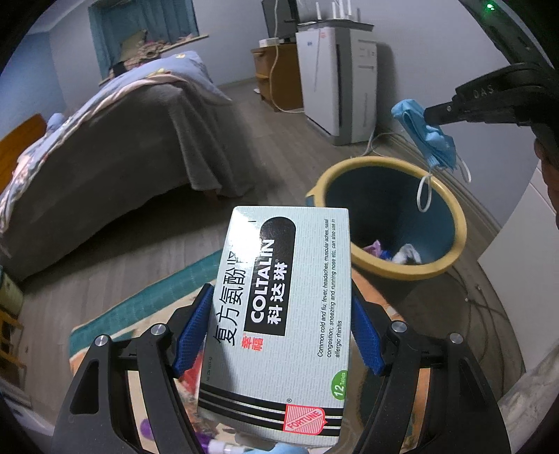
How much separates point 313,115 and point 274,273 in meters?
1.15

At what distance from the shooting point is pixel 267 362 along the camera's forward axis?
83mm

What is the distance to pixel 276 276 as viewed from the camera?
105 millimetres

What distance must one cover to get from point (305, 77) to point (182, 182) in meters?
0.84

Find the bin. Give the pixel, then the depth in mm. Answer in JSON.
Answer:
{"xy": [451, 258], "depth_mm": 218}

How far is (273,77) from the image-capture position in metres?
1.16

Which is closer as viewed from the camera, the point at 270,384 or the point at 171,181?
the point at 270,384

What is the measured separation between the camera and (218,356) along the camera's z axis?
0.285 ft

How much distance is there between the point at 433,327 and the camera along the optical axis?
0.38 metres

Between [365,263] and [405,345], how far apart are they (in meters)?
0.19

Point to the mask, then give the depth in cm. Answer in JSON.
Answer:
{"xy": [430, 136], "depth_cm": 16.3}

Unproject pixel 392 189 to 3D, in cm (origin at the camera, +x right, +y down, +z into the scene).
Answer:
(23.6, -8.6, 40.3)

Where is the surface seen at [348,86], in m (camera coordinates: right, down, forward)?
(0.291, -0.609, 0.728)

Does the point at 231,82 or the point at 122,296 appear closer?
the point at 122,296

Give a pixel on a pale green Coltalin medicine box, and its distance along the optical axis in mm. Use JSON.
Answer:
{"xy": [280, 314], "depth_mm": 95}

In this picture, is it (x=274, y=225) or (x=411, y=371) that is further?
(x=274, y=225)

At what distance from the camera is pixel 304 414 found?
6.6cm

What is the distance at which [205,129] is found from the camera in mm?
536

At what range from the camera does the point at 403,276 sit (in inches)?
8.77

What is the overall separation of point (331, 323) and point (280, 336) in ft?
0.08
